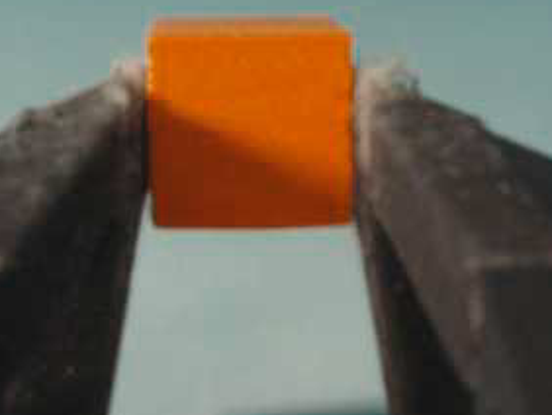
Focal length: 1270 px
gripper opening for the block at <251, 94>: 2.2 cm
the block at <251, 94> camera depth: 14.0 cm
